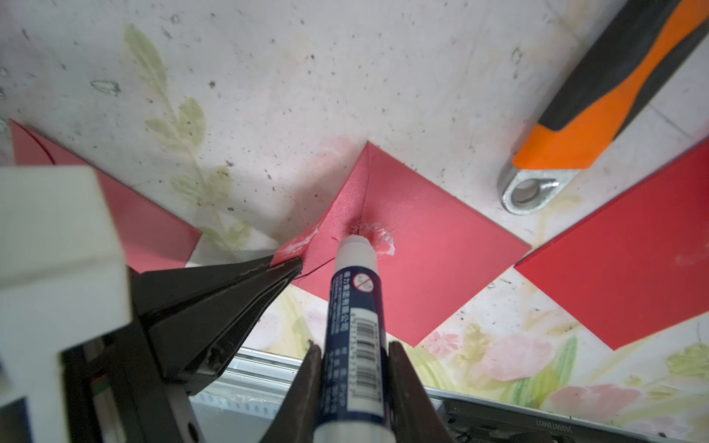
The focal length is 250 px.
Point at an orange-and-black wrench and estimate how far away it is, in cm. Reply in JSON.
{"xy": [614, 87], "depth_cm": 8.8}
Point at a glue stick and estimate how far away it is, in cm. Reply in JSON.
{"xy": [355, 306], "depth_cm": 9.6}
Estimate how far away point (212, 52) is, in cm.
11.0
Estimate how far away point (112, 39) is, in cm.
11.2
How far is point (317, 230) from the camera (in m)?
0.15
